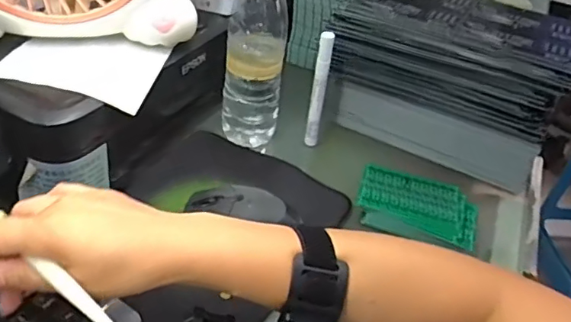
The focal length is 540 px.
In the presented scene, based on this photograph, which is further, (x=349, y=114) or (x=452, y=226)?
(x=349, y=114)

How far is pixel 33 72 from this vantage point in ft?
1.578

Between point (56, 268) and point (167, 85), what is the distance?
10.73 inches

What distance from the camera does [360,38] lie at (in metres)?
0.601

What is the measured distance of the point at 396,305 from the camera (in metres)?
0.360

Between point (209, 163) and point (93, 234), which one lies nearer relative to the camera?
point (93, 234)

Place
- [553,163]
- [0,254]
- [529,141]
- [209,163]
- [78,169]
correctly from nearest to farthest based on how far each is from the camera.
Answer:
[0,254], [78,169], [529,141], [209,163], [553,163]

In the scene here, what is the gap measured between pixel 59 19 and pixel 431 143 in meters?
0.425

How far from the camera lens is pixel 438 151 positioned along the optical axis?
636mm

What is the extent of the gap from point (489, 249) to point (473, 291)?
22.7cm

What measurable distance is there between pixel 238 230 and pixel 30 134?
0.702 ft

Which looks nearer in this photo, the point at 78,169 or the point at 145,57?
the point at 78,169

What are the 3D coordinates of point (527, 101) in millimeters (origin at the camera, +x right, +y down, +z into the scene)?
(247, -62, 548)

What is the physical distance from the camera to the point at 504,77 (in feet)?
1.782

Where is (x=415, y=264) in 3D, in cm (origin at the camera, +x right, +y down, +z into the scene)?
(8.3, 6.6, 35.3)

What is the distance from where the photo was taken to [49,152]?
1.493 ft

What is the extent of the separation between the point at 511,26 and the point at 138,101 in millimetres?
409

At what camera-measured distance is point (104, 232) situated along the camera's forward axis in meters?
0.330

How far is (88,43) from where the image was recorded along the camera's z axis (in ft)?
1.701

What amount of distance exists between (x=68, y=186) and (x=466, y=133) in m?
0.425

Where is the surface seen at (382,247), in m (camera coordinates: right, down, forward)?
(0.063, 0.056, 0.357)

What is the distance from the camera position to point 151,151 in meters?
0.568

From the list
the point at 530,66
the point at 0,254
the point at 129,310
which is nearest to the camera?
the point at 0,254
